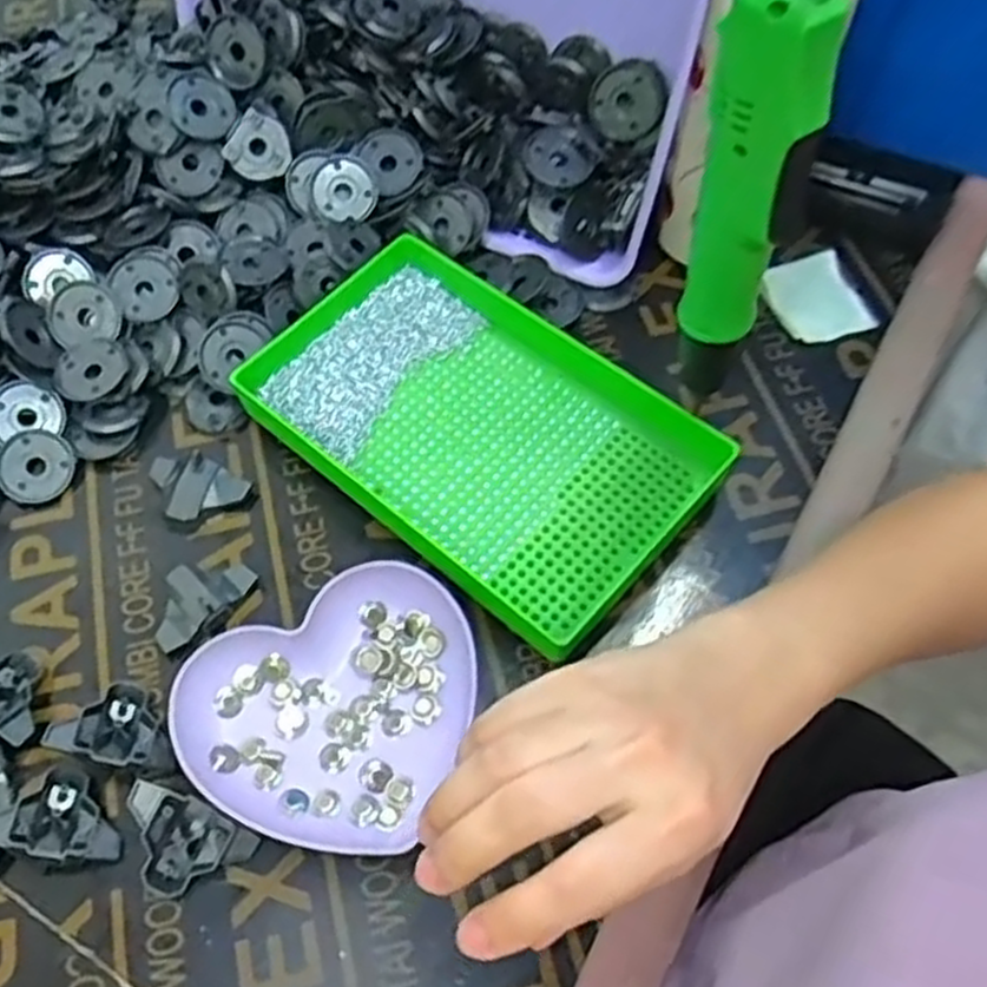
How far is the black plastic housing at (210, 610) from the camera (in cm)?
50.7
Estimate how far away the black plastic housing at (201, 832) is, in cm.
43.6
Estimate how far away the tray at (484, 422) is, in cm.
53.9
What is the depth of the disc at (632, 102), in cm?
58.9
